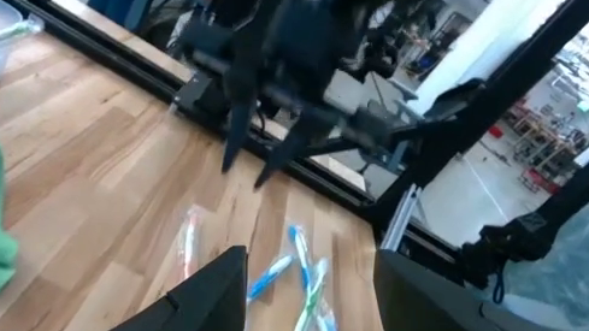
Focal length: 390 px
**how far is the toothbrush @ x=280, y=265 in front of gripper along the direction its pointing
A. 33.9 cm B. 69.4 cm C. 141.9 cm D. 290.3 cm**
A

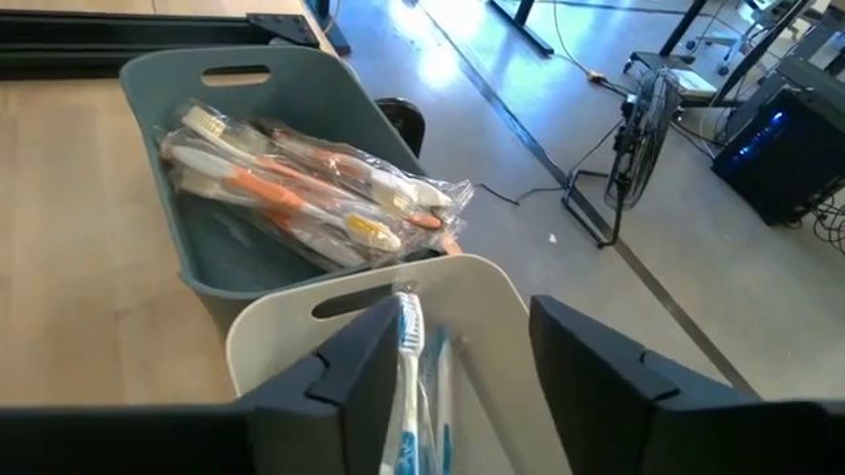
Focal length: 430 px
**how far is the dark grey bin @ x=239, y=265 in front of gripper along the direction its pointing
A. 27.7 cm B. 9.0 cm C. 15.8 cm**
C

